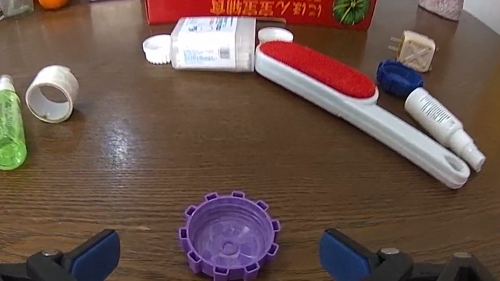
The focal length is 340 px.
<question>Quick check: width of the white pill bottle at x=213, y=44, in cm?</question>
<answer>8.3 cm</answer>
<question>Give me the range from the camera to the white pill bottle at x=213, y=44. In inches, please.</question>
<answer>12.2 in</answer>
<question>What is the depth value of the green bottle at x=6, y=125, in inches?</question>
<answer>9.1 in</answer>
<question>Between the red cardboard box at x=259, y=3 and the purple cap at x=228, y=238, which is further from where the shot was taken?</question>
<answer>the red cardboard box</answer>
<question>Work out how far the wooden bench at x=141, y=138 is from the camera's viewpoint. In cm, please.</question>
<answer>26.2 cm</answer>
